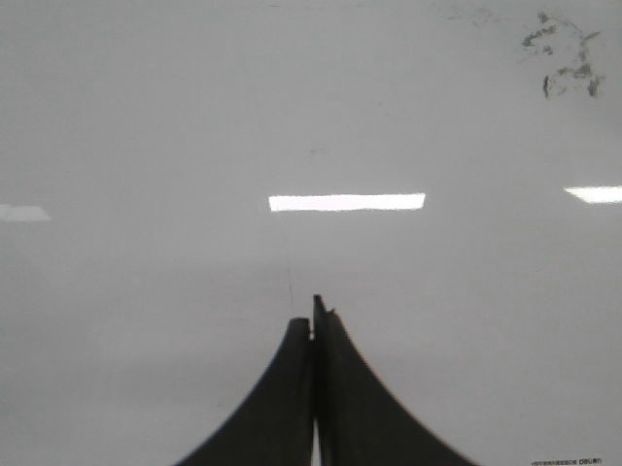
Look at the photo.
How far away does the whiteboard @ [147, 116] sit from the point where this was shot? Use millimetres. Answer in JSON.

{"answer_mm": 332}

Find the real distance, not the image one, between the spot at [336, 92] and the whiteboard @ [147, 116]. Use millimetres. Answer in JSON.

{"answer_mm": 132}

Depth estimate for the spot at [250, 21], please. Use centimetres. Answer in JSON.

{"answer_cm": 33.4}

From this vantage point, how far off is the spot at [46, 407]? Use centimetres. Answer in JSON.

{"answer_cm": 32.8}

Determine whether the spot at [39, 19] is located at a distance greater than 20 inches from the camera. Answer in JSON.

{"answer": false}

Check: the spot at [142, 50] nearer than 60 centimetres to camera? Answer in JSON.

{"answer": true}

